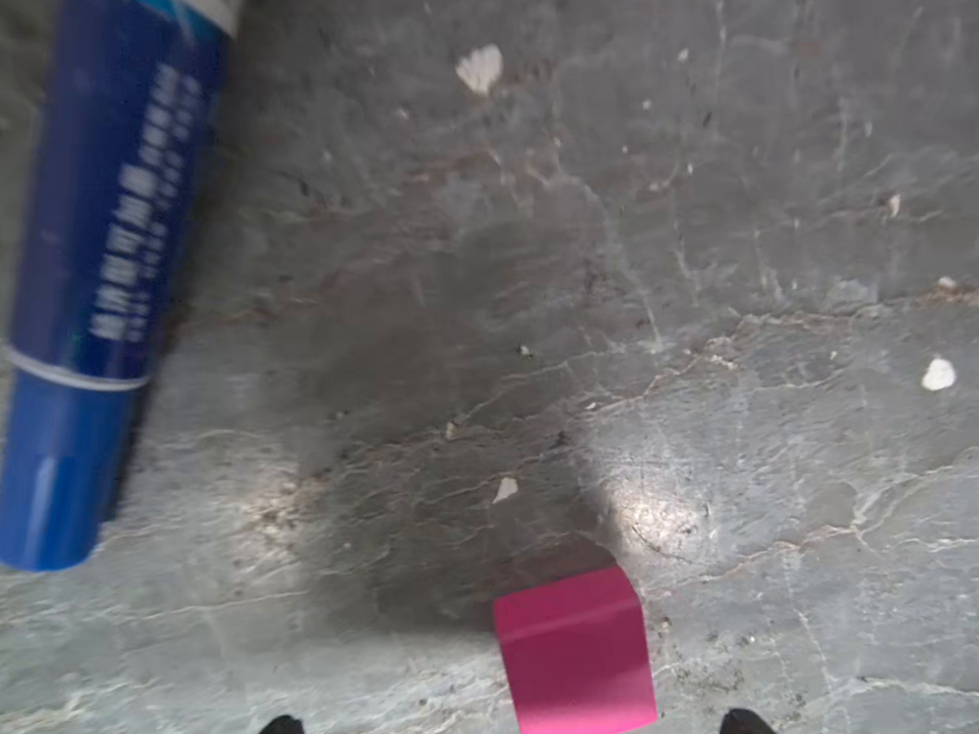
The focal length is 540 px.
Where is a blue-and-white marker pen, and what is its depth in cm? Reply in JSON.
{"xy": [137, 42], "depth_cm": 7.0}
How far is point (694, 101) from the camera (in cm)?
9.7
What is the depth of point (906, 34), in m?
0.099
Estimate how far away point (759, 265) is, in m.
0.107
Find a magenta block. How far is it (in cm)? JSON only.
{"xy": [570, 625], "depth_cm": 10.7}
